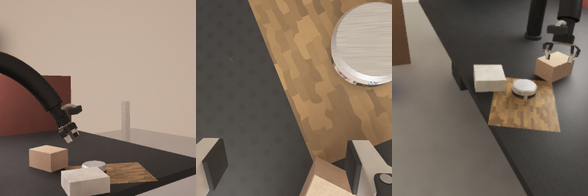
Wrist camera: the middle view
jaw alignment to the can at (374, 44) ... 7.8 cm right, 5.0 cm up
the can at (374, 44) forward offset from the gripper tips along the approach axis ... 10.1 cm
